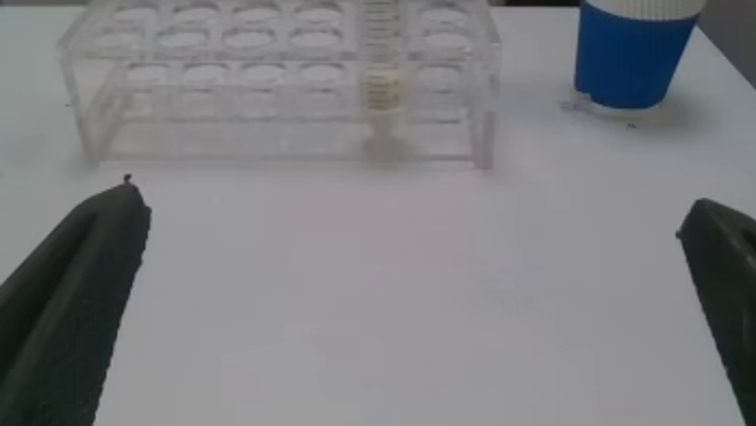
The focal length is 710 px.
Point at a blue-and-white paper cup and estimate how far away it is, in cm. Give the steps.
Location: (624, 42)
Edges: (580, 25), (689, 32)
Size in pixels = √((689 − 580)² + (32 − 25)²) = 109 px
True size ≈ 6.2 cm
Depth = focal length × true size / size in pixels = 710 × 6.2 / 109 = 40.4 cm
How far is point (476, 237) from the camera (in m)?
0.36
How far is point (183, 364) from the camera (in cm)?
30.1
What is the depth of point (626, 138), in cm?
43.9
